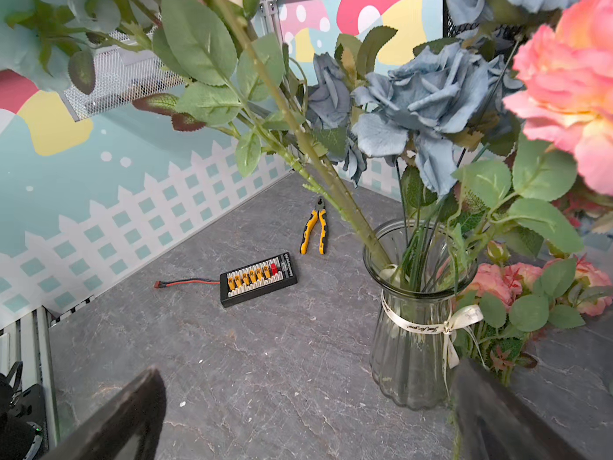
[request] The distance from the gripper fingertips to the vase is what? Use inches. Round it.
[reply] 11 inches
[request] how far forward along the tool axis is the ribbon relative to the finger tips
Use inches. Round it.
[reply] 6 inches
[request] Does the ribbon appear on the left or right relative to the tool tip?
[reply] Right
